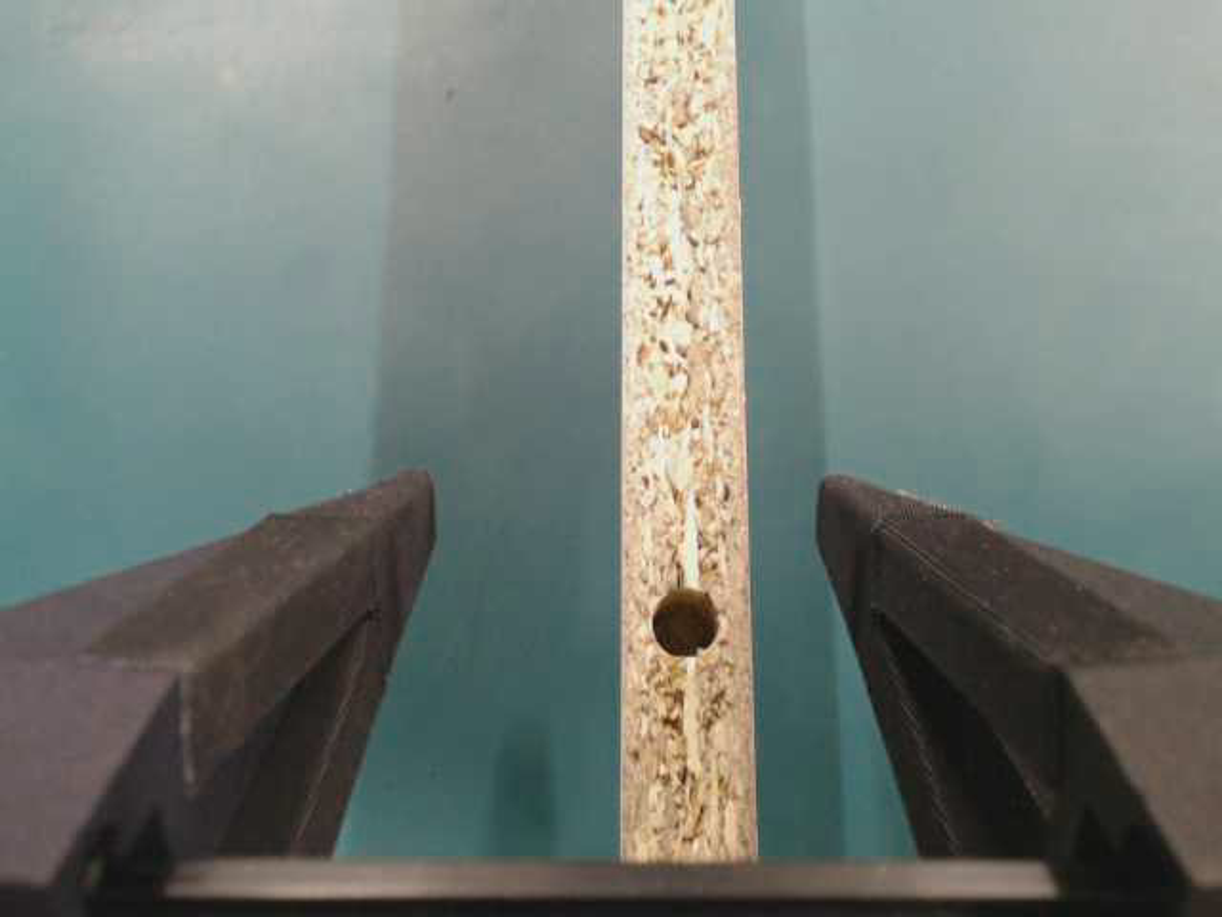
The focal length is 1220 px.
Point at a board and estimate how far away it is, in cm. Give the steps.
Location: (684, 289)
Opposite edges: (621, 429), (745, 429)
Span in the image = 745 − 621 = 124 px
Actual span ≈ 1.5 cm
Depth = focal length × actual span ÷ span in the image = 1220 × 1.5 ÷ 124 = 14.8 cm
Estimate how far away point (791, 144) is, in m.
0.211
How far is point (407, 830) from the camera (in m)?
0.180
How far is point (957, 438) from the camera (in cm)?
19.7
